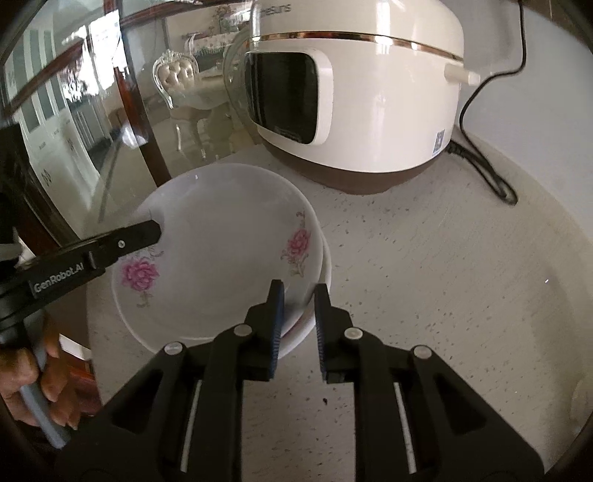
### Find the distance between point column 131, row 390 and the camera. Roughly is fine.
Its depth is about 4 cm.

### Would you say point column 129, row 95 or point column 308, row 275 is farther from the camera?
The more distant is point column 129, row 95.

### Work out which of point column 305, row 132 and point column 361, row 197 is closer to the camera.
Point column 305, row 132 is the nearer one.

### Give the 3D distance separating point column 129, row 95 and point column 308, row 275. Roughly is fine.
Straight line: 37 cm.

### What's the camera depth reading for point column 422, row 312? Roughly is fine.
Depth: 14 cm.

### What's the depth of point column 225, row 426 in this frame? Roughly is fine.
About 4 cm.

